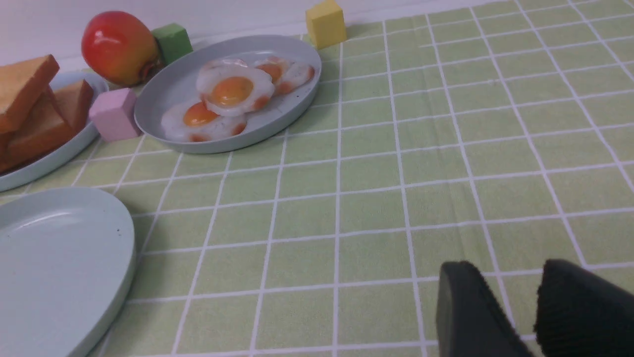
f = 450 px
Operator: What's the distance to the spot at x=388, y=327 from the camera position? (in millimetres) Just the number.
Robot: 250
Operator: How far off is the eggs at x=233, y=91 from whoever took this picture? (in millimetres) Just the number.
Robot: 425
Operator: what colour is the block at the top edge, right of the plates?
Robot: yellow
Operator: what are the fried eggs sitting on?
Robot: They're on a grey plate near the back of the table.
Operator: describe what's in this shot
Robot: A table with a green and white grid pattern holds fried eggs and toast on plates, an empty plate, a red apple-like fruit and a few coloured blocks, with dark gripper fingers at the bottom right.
